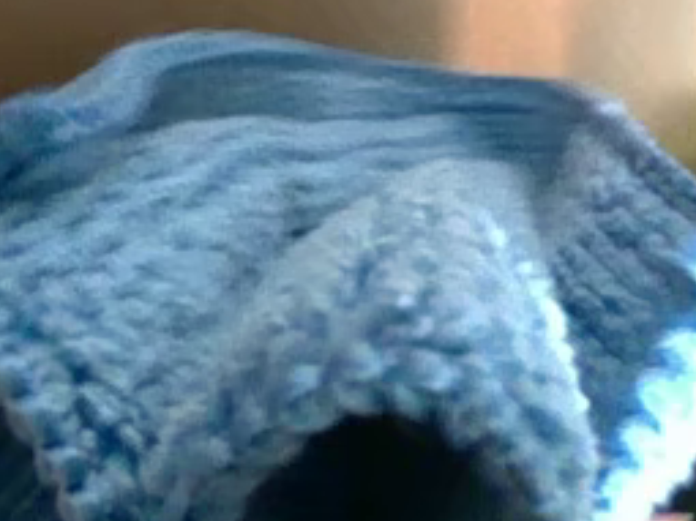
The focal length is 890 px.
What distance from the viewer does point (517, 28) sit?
23.3cm

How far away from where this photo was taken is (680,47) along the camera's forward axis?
38.3 centimetres

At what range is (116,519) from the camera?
0.059 metres

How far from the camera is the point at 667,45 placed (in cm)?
36.1

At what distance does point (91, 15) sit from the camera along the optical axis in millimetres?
116

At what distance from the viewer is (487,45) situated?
0.220 meters

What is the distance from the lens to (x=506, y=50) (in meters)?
0.230

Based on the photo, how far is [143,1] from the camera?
123 millimetres
